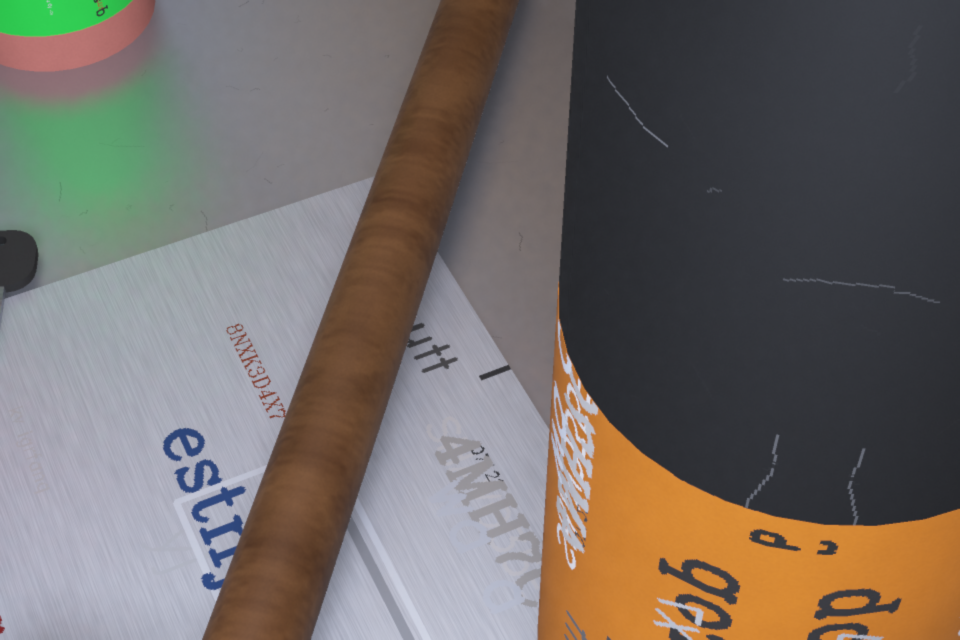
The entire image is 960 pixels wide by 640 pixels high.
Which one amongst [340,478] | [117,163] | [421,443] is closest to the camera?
[340,478]

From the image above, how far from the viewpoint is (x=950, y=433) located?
23.7 cm

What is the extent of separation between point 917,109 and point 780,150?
1.7 centimetres

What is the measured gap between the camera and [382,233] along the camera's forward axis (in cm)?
46.9

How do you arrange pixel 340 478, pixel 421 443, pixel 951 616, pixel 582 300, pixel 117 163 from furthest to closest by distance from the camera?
1. pixel 117 163
2. pixel 421 443
3. pixel 340 478
4. pixel 951 616
5. pixel 582 300

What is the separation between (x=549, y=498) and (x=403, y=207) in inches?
6.88

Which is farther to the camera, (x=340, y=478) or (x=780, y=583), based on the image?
(x=340, y=478)

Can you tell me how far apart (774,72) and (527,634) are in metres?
0.25

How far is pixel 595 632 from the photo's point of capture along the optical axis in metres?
0.31

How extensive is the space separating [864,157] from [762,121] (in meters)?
0.01

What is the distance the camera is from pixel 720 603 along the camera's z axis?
0.28 meters

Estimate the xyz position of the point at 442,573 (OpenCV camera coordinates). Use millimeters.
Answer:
(-10, 65, 427)

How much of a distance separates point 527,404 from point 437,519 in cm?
4.5

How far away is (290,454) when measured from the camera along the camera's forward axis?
42.1 cm

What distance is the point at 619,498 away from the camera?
0.28 metres

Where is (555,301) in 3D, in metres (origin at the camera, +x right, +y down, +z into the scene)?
(0.022, -0.005, 0.488)

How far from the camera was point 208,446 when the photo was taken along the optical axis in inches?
17.82

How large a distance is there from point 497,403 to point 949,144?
0.28m

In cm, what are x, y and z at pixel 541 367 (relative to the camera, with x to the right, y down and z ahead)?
(1.7, 1.3, 47.2)

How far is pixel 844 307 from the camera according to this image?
0.709 feet

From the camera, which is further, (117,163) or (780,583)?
(117,163)

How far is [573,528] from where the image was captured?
0.987 feet

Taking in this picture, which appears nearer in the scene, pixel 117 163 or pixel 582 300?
pixel 582 300
